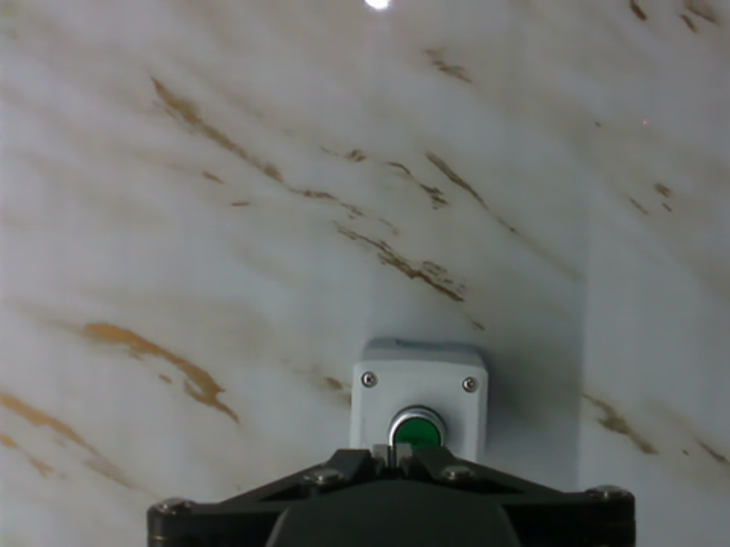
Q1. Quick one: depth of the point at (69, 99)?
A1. 422mm

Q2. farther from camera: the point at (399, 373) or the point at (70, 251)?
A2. the point at (70, 251)

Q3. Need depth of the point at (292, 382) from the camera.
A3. 421mm

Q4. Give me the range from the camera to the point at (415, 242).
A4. 410mm

